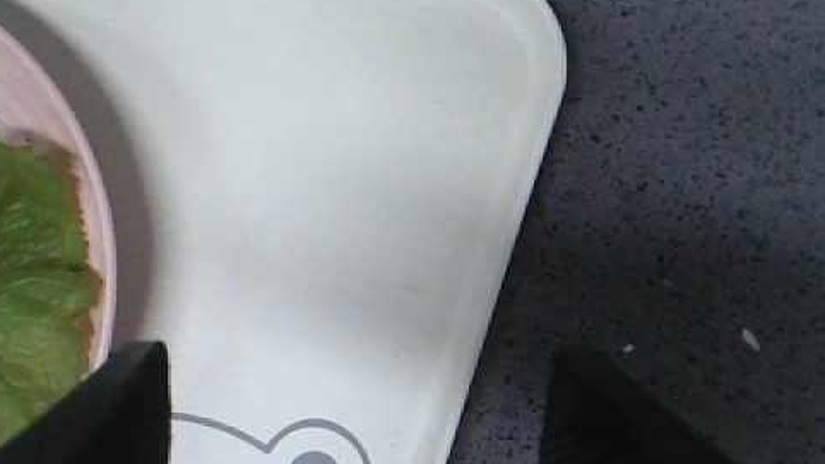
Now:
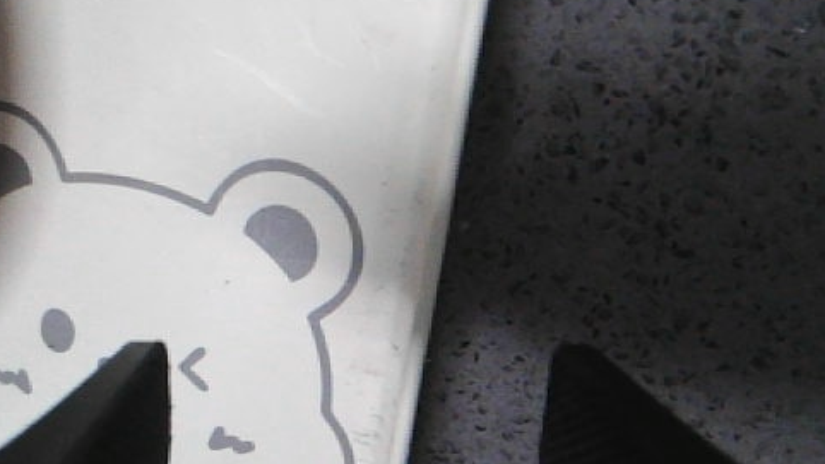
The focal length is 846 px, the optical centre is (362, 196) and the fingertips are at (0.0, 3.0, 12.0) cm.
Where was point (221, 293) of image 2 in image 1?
out of view
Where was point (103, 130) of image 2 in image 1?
[202, 385]
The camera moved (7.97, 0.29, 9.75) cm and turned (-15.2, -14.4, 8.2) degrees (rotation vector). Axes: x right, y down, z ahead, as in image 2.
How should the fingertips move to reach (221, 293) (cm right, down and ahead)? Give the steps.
Same point in image 1: out of view, so can't triangulate
Estimated depth ≈ 18.8 cm
Right of the camera = (x - centre x) · depth / focal length = (221 - 362) · 18.8 / 846 = -3.1 cm
Down from the camera = (y - centre y) · depth / focal length = (293 - 196) · 18.8 / 846 = 2.2 cm
Offset = (right, down, depth) - fingertips = (-3.1, 2.2, 18.8) - (0.0, 3.0, 12.0) = (-3.1, -0.8, 6.8) cm
Between the fingers? no
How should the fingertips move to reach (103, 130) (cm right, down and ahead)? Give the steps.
Same point in image 1: (202, 385)
Lens distortion: small
With the camera's turn undone = (202, 385) rotated by (15.2, 14.4, -8.2) degrees = (430, 161)
Disparity in x = 430 - 103 = 327 px
Pixels from centre = 430 - 362 = 68 px
Depth = (focal length · move right - pixels from centre · move ahead) / disparity = (846 · 7.97 - 68 · 9.75) / 327 = (6742.62 - 663) / 327 = 6079.62 / 327 = 18.6 cm
Right of the camera = (x - centre x) · depth / focal length = (103 - 362) · 18.6 / 846 = -5.7 cm
Down from the camera = (y - centre y) · depth / focal length = (130 - 196) · 18.6 / 846 = -1.5 cm
Offset = (right, down, depth) - fingertips = (-5.7, -1.5, 18.6) - (0.0, 3.0, 12.0) = (-5.7, -4.5, 6.6) cm
Between the fingers? no
